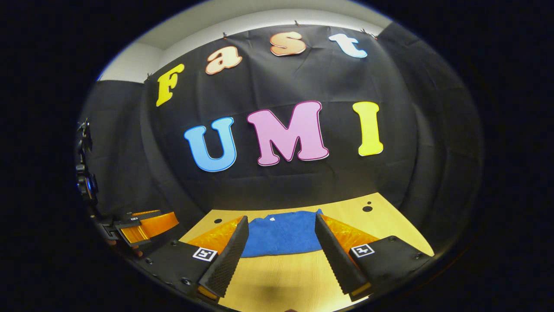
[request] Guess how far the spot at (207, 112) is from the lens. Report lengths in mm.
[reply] around 665 mm
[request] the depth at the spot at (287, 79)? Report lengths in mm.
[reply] around 578 mm
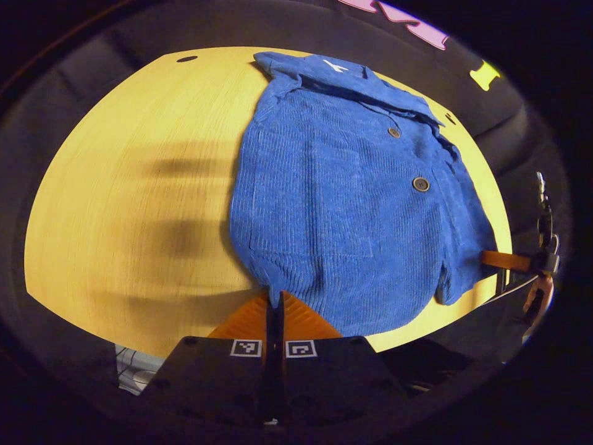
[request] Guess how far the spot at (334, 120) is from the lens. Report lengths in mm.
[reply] around 227 mm
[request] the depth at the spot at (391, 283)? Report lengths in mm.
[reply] around 170 mm
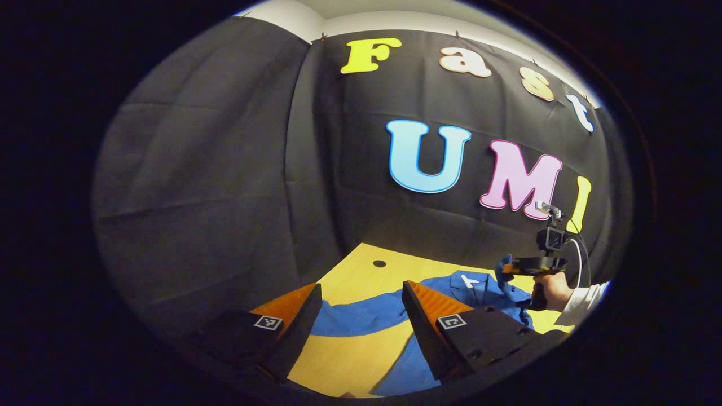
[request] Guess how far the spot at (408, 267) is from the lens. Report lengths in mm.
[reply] around 667 mm
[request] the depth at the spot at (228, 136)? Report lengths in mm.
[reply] around 502 mm
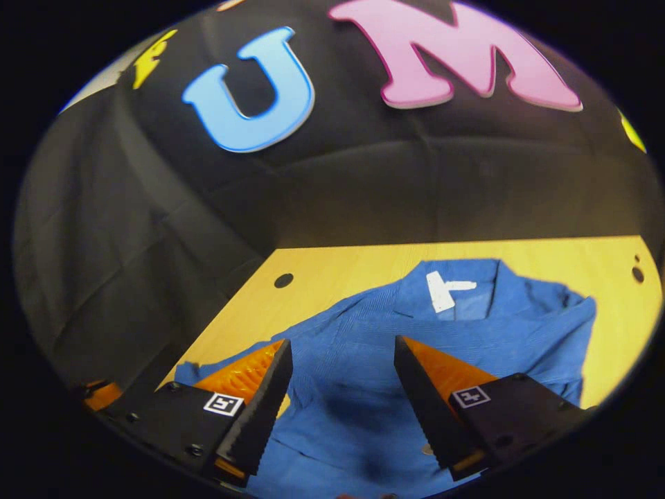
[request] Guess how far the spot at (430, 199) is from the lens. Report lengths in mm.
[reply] around 394 mm
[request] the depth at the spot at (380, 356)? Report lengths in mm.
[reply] around 273 mm
